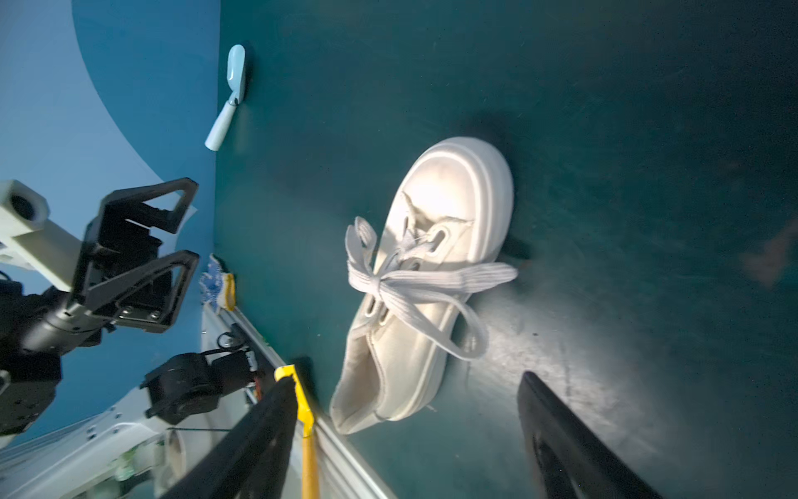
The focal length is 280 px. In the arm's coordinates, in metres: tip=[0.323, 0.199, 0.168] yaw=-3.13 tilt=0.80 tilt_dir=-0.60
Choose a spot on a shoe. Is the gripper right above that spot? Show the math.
Shoe: pixel (444, 233)
Going straight down, the gripper lands at: (529, 291)
Offset right in the image ≈ -0.047 m
Offset up in the image ≈ 0.043 m
Image right, in the arm's axes = (cos(yaw), sin(yaw)) = (cos(-3.13), sin(-3.13)) = (-1.000, -0.012)
Image up, in the arm's axes = (-sin(yaw), cos(yaw)) = (0.012, -1.000)
Move = offset right × image right + offset up × image up = -0.047 × (-1.000, -0.012) + 0.043 × (0.012, -1.000) = (0.048, -0.042) m
Goal = tip + move = (0.323, 0.199) + (0.048, -0.042) = (0.371, 0.157) m
Length of the move = √(0.048² + (-0.042)²) = 0.064 m
Lined up (within 0.02 m)? 0.064 ≥ 0.02, so no
